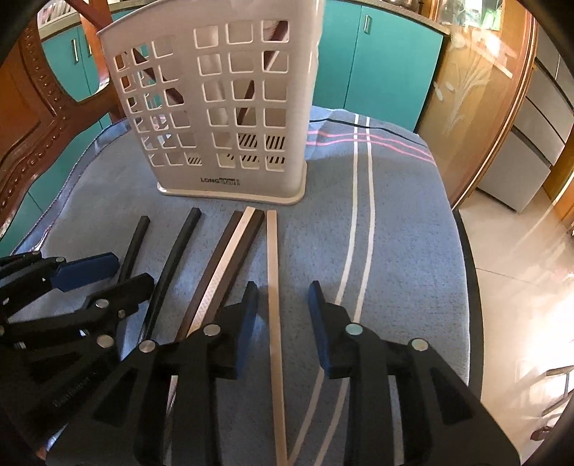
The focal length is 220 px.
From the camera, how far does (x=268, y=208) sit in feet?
0.536

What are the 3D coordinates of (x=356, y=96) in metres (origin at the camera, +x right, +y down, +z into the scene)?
(0.378, -0.715, 0.946)

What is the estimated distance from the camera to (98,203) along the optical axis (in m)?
0.157

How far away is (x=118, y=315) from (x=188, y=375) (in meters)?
0.060

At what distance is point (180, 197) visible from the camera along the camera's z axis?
6.72 inches

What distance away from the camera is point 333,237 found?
0.481 ft

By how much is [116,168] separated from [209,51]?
17.8 cm

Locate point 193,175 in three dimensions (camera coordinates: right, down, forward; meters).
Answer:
(-0.071, -0.045, 0.158)

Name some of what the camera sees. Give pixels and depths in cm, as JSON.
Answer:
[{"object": "white slotted utensil holder", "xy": [222, 108], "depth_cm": 11.1}, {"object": "blue cloth", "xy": [395, 233], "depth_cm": 14.3}]

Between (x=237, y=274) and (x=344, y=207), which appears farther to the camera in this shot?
(x=344, y=207)

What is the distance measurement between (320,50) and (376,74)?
0.296m

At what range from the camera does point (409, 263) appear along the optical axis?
0.130 metres

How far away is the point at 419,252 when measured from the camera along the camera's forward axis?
133 mm

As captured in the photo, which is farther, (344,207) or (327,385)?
(344,207)

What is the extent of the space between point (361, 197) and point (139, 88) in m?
0.179

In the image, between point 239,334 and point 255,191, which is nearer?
point 239,334

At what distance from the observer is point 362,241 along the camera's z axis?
0.143 metres

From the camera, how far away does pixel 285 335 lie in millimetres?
110
